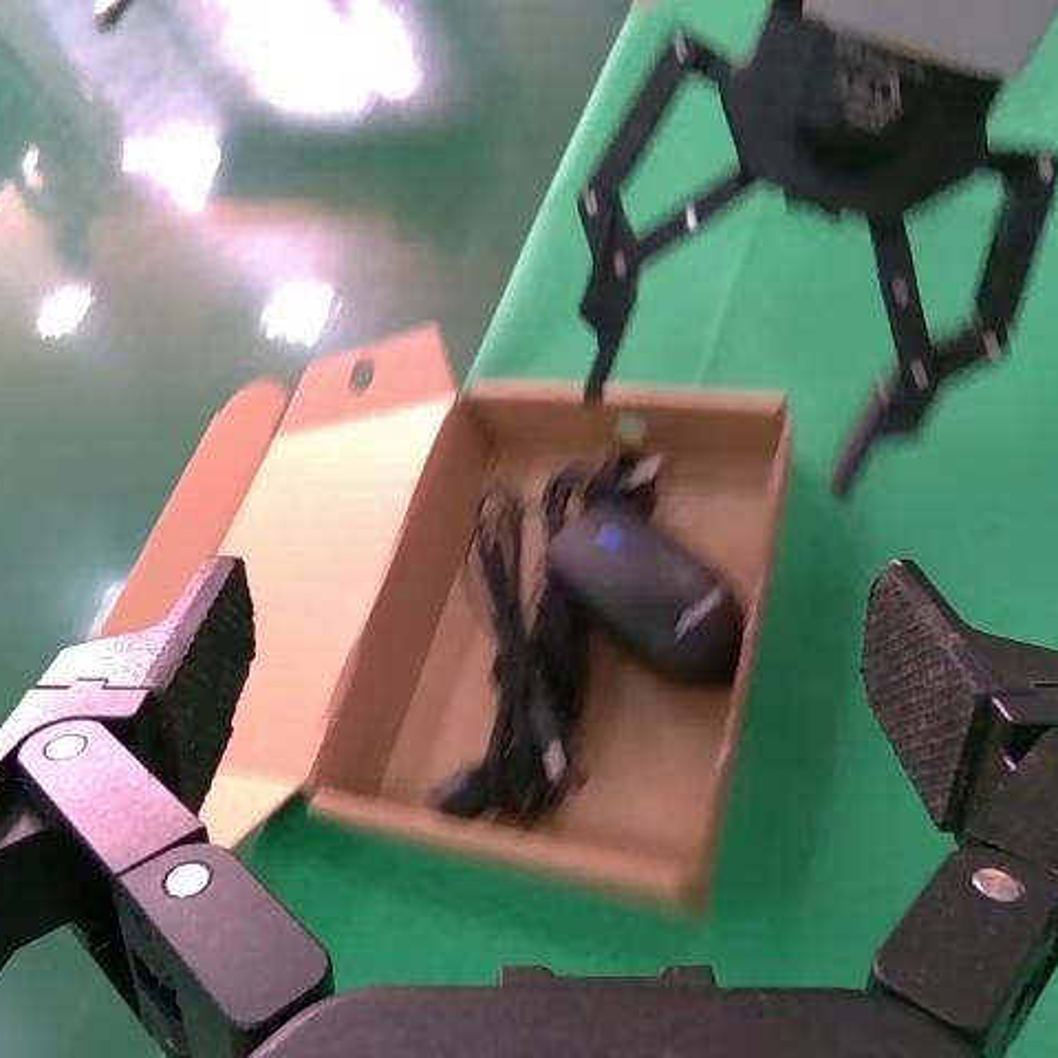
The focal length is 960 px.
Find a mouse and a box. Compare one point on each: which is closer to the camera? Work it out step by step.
Mouse: pixel (651, 594), depth ≈ 45.0 cm
Box: pixel (338, 472), depth ≈ 59.4 cm
Comparison: 45.0 < 59.4
Closer to the camera: mouse
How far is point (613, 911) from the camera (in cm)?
42.4
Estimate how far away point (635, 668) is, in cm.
47.2
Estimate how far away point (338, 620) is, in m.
0.535
